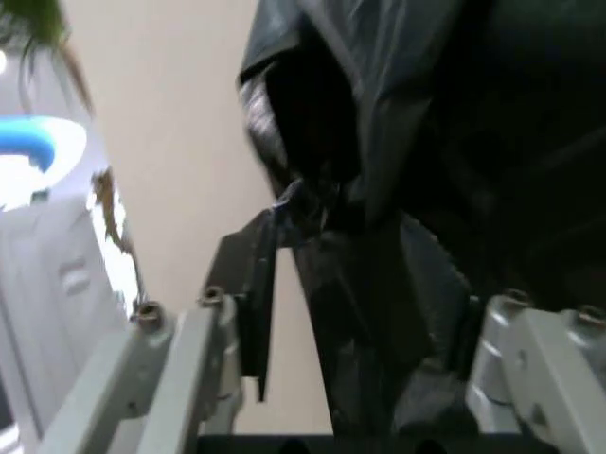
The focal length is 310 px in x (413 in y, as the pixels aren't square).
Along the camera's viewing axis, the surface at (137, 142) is 53 cm out.
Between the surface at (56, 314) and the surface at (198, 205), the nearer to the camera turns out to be the surface at (198, 205).
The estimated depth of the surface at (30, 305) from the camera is 100 cm.
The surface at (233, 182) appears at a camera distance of 40 cm.
